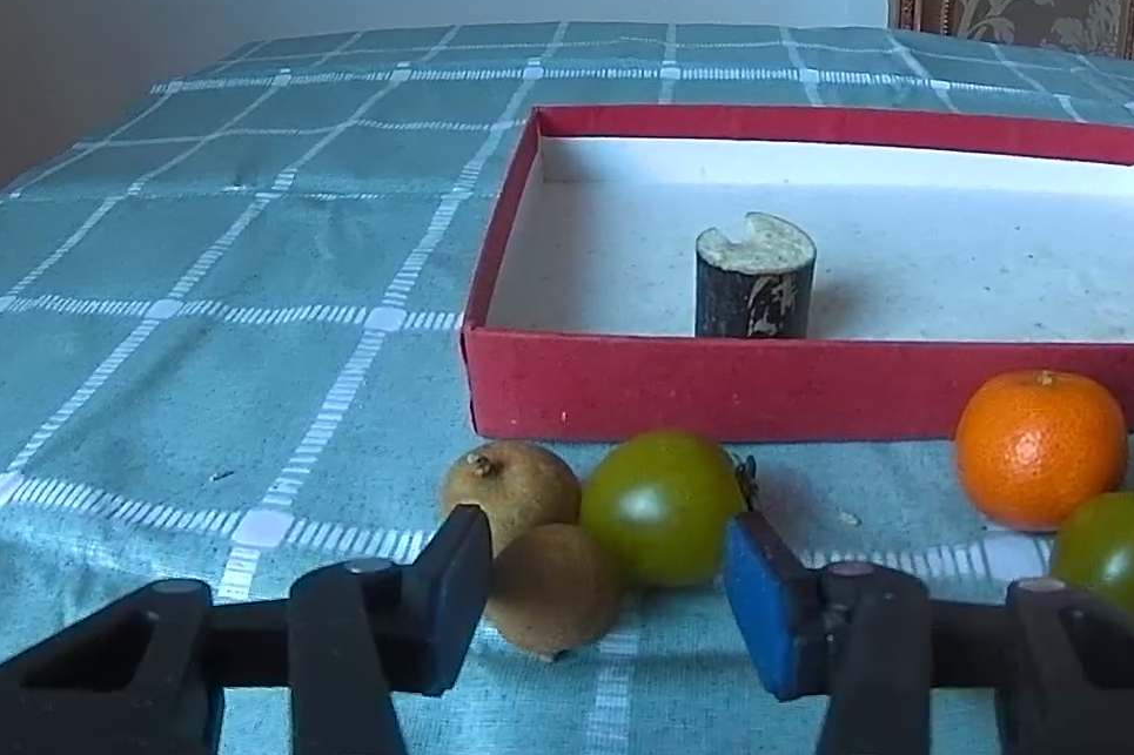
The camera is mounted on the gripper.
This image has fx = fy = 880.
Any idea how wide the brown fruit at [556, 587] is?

0.025 m

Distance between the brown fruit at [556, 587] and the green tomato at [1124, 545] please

0.113 m

